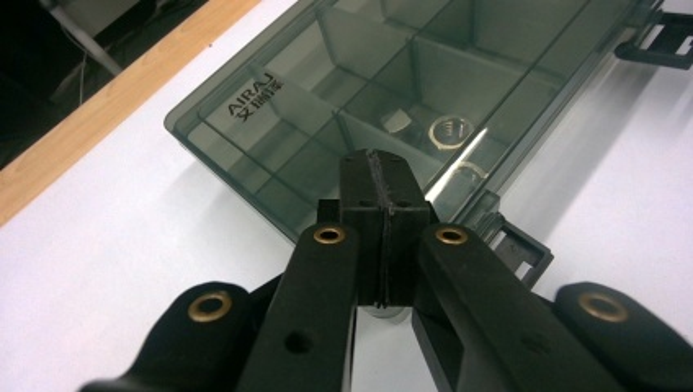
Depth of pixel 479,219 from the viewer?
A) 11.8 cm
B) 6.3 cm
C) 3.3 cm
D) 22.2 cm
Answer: A) 11.8 cm
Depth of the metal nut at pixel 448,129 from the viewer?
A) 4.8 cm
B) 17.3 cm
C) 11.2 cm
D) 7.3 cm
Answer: B) 17.3 cm
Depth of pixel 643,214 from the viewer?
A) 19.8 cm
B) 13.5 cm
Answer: B) 13.5 cm
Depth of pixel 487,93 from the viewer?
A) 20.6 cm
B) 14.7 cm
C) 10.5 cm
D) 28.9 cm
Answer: B) 14.7 cm
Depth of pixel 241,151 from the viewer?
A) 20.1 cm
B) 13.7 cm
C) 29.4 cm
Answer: A) 20.1 cm
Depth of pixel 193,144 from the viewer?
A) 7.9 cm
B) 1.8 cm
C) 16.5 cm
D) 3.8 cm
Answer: C) 16.5 cm
